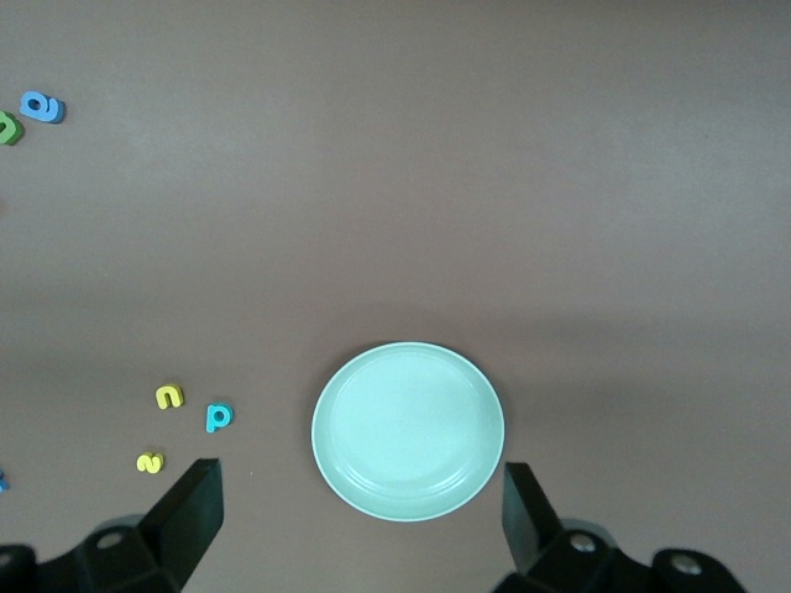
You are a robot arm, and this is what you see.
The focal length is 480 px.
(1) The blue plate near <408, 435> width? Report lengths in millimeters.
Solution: To fit around the blue plate near <408, 435>, the fingers should spread 198 mm.
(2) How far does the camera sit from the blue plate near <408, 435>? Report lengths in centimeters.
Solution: Along the camera's viewing axis, the blue plate near <408, 435> is 51.3 cm out.
